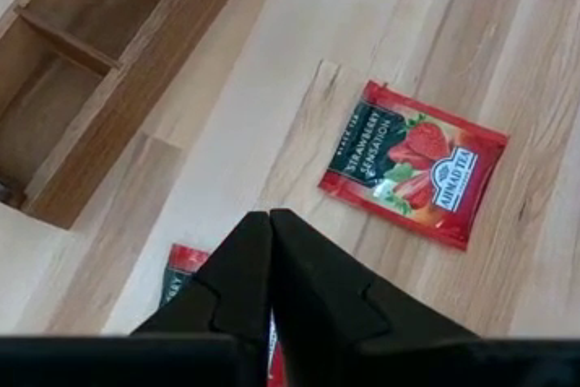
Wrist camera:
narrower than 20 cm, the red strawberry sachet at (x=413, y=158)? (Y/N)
Y.
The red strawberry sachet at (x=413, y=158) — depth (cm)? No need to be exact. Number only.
27
